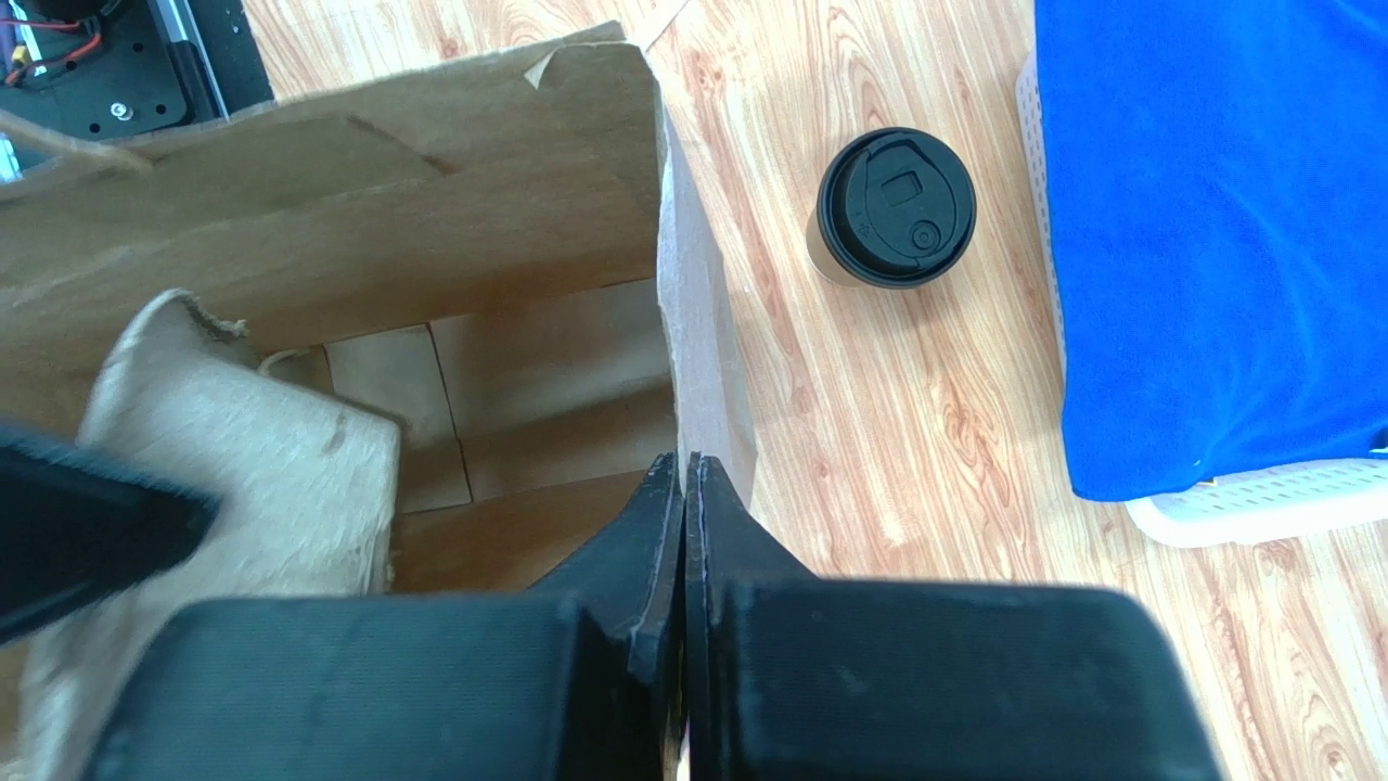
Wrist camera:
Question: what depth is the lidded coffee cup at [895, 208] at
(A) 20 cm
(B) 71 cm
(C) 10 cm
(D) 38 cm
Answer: (D) 38 cm

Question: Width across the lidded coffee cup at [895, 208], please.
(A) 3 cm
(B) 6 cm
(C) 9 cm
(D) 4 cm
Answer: (C) 9 cm

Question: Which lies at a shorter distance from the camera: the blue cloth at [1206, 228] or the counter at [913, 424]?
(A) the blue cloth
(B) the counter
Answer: (A) the blue cloth

